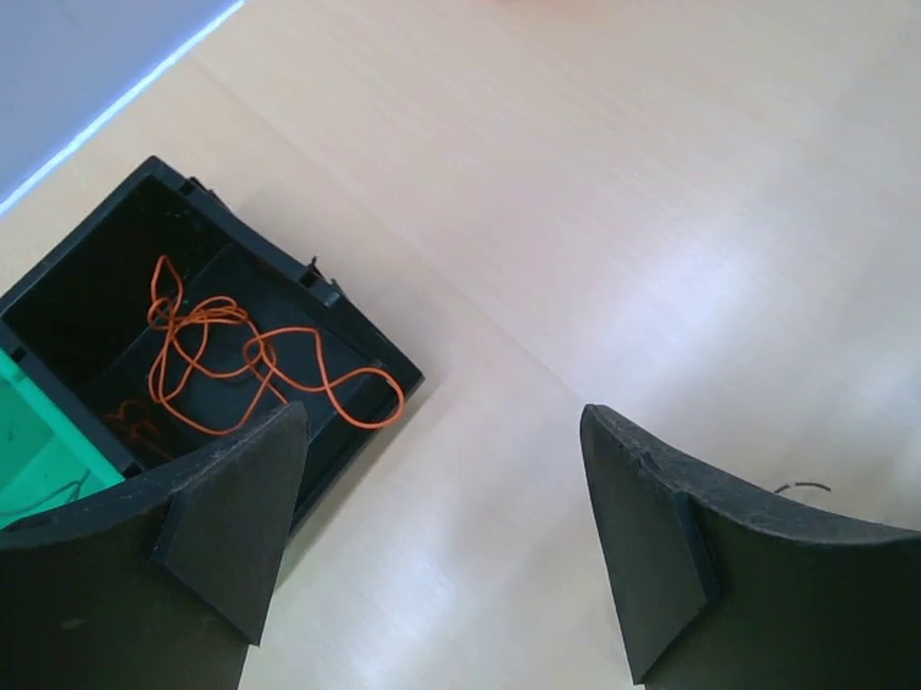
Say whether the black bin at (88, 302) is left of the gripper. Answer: Yes.
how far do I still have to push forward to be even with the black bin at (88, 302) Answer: 12.9 centimeters along the approach axis.
